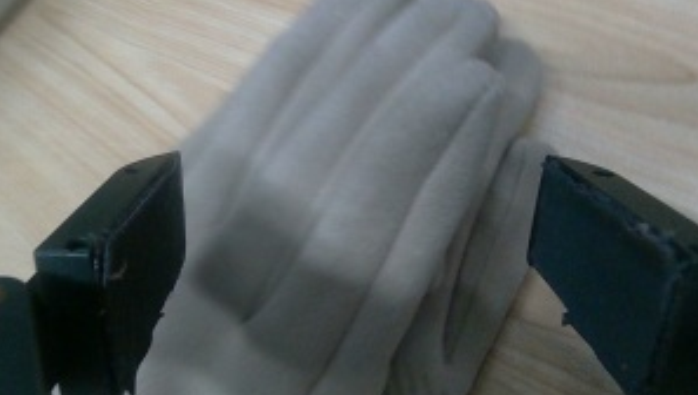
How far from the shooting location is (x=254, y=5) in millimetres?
184

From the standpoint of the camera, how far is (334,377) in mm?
100

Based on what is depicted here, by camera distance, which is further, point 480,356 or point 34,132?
point 34,132

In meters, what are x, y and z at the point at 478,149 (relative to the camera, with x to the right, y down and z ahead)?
(0.026, -0.010, 0.108)

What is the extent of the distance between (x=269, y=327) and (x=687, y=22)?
0.135 m

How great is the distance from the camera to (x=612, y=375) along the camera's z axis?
80mm

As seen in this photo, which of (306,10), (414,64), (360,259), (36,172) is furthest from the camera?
(36,172)

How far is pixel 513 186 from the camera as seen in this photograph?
11.6 cm

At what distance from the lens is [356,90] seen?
0.132 meters

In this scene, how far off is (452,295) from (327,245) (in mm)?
27

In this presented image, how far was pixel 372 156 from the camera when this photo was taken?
0.113 m

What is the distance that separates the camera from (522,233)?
0.111 m

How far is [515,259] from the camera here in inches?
4.30

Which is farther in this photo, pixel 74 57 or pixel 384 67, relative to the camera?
pixel 74 57

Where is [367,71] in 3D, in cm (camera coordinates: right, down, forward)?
(0.5, -3.3, 13.4)

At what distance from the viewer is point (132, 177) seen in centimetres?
8.5

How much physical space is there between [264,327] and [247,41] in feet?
0.366

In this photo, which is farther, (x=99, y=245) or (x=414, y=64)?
(x=414, y=64)

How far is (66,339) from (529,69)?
13.0cm

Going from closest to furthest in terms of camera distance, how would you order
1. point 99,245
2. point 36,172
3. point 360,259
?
point 99,245
point 360,259
point 36,172

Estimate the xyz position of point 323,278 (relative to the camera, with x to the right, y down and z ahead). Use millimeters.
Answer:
(-5, 16, 104)

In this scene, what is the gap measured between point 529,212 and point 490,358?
35 mm

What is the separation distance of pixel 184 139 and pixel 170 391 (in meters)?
0.086
